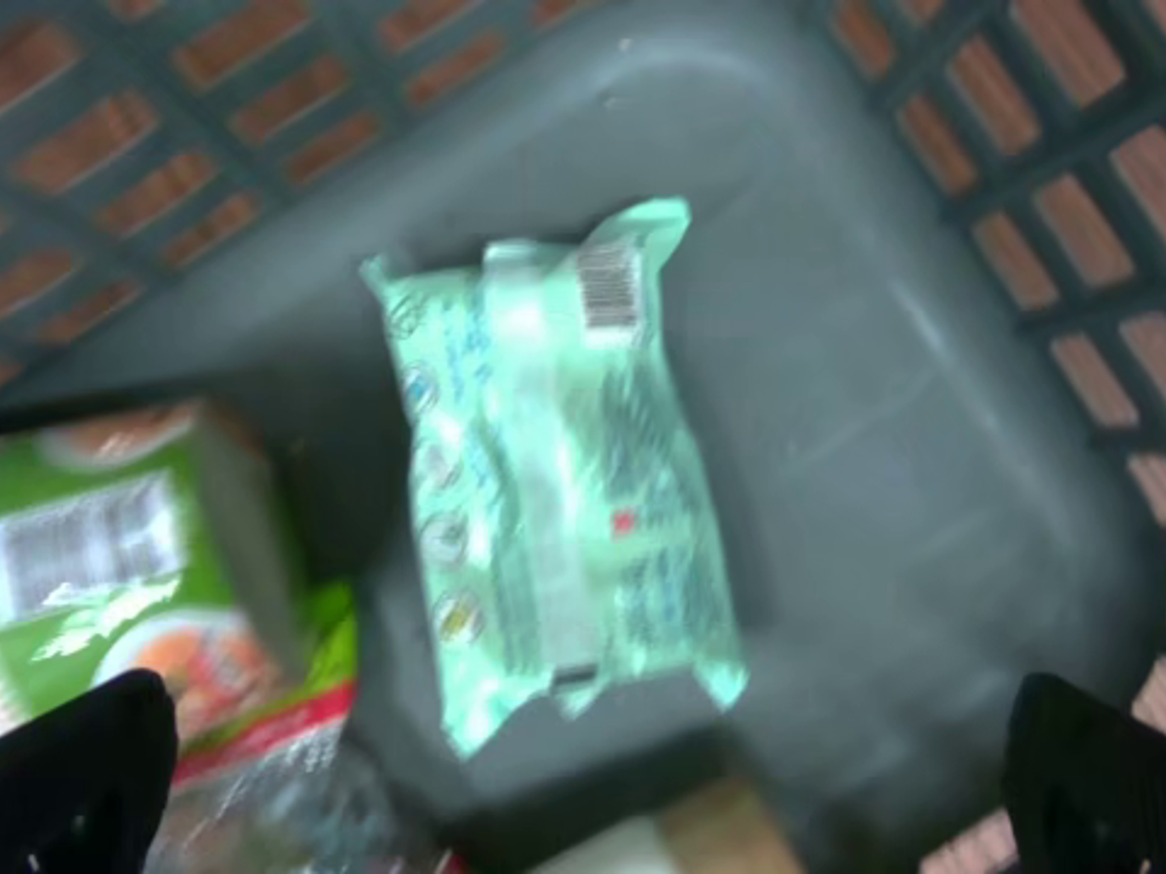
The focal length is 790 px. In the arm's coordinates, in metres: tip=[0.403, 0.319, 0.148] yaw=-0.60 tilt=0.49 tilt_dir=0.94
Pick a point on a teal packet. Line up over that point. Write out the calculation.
Teal packet: pixel (579, 598)
Spot straight below the gripper: (567, 597)
Gap right in the image: about 0.003 m
Gap up in the image: about -0.001 m
Image right, in the arm's axes = (cos(yaw), sin(yaw)) = (cos(-0.60), sin(-0.60)) = (0.825, -0.565)
Image up, in the arm's axes = (-sin(yaw), cos(yaw)) = (0.565, 0.825)
Move = gap right * image right + gap up * image up = 0.003 * (0.825, -0.565) + (-0.001) * (0.565, 0.825) = (0.002, -0.003) m
Target = tip + move = (0.403, 0.319) + (0.002, -0.003) = (0.405, 0.316) m
Length of the move = sqrt(0.002^2 + (-0.003)^2) = 0.004 m
Lined up before the move (within 0.02 m)? 0.004 < 0.02, so yes
